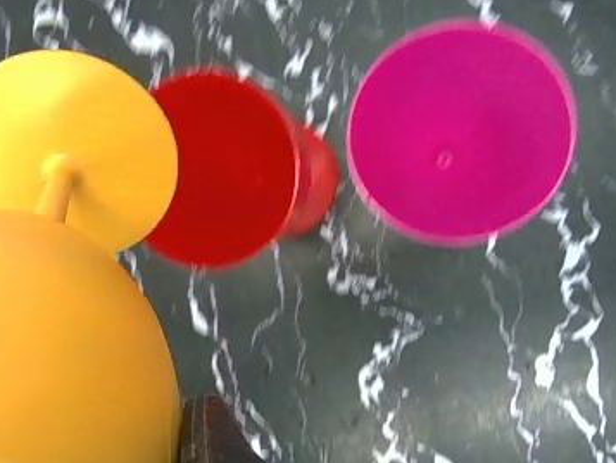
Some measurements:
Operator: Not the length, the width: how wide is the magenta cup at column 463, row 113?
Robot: About 3.3 inches, judging by the image.
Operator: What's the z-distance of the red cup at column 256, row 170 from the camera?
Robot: Close to 12.1 inches.
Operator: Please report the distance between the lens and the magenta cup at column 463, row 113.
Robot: Close to 11.5 inches.
